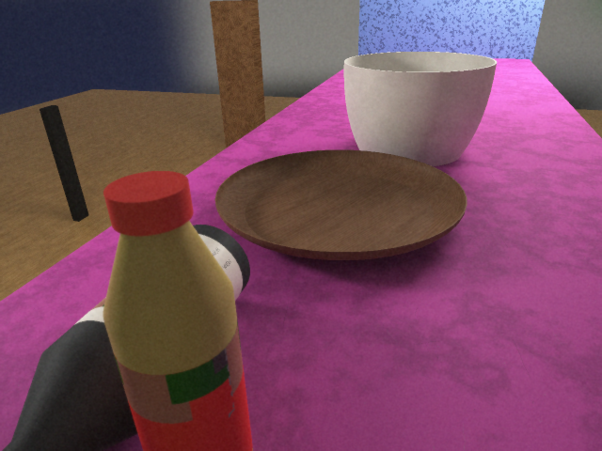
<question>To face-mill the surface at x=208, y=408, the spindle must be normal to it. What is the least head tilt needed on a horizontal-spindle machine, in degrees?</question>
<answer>~0°</answer>
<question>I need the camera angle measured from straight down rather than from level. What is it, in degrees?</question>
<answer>~62°</answer>
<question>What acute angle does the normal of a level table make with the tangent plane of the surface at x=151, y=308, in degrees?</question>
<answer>~22°</answer>
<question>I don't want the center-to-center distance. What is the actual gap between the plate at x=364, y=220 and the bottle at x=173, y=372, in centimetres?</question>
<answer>~16 cm</answer>
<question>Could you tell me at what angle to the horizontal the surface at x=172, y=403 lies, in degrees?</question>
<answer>~90°</answer>
